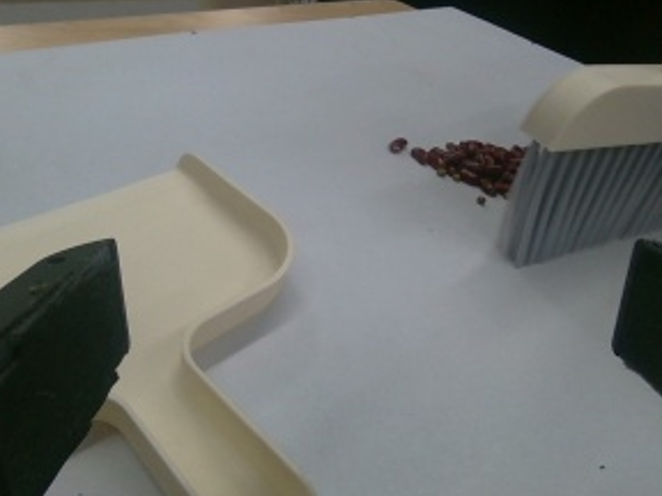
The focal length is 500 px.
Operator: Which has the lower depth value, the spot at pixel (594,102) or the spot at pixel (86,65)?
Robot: spot at pixel (594,102)
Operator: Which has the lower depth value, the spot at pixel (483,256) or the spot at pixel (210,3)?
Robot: spot at pixel (483,256)
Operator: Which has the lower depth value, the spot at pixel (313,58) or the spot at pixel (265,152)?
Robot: spot at pixel (265,152)
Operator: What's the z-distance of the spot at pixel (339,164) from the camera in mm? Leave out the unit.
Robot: 306
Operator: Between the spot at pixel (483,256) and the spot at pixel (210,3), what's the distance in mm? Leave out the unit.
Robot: 1615
